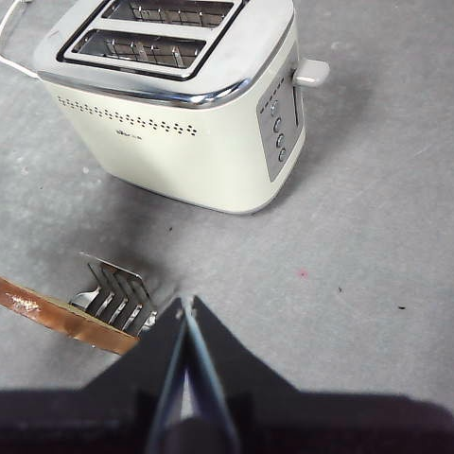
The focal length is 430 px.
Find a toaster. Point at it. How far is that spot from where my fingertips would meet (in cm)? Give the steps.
Where the fingertips would meet: at (190, 328), depth ≈ 12.3 cm
Toaster: at (178, 90), depth ≈ 33.6 cm
Forward = object depth - fingertip depth = 33.6 - 12.3 = 21.3 cm
Right of the fingertips ≈ -0.8 cm
Down from the fingertips ≈ -13.6 cm
Total distance = √(forward² + right² + down²) = √(21.3² + (-0.8)² + (-13.6)²) = 25.3 cm
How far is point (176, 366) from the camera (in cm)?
9.8
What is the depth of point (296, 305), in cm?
40.2
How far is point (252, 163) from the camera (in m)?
0.390
